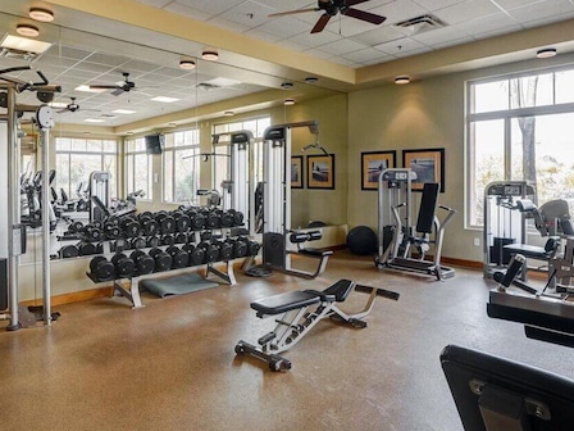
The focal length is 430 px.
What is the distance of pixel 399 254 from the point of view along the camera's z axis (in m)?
6.73

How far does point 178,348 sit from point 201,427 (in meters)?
1.14

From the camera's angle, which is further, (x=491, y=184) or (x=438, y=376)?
(x=491, y=184)

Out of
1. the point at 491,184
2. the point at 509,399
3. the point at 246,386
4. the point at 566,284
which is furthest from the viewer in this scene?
the point at 491,184

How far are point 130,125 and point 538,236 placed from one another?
6.55 meters

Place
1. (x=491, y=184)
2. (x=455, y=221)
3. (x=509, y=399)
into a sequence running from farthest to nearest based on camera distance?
(x=455, y=221) > (x=491, y=184) > (x=509, y=399)

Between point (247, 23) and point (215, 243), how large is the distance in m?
2.74

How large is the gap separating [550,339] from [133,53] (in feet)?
16.9

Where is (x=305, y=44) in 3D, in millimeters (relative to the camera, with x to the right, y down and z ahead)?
(253, -2412, 5893)

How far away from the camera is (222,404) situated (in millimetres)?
2636

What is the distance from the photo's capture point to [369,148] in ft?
25.7

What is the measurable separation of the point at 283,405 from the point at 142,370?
1.09 meters

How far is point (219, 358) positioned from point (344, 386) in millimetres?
960

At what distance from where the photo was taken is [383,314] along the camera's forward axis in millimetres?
4383

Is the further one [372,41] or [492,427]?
[372,41]

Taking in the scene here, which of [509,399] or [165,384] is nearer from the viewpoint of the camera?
[509,399]

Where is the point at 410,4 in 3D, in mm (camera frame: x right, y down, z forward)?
(1351, -2323, 4651)

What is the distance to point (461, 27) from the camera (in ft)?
17.8

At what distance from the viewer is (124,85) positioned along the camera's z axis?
6402 millimetres

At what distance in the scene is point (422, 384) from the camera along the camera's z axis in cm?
297

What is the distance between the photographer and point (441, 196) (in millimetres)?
7077

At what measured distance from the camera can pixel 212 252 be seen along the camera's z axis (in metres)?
5.25

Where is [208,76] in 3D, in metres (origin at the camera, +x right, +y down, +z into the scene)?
(-1.24, -2.19, 6.51)
